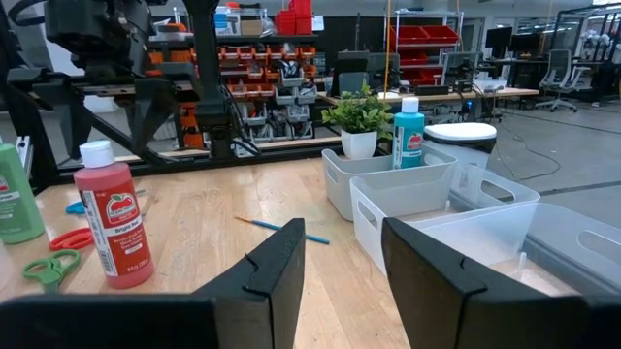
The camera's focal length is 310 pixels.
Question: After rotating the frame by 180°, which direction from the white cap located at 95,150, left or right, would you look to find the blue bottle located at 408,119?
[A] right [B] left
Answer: [B]

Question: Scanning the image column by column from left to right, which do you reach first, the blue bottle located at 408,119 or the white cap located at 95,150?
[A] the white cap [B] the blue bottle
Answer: [A]

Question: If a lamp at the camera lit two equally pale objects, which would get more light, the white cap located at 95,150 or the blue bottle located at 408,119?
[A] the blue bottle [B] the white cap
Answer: [B]

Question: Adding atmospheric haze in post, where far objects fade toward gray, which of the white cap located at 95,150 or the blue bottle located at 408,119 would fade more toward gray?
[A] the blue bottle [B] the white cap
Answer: [A]

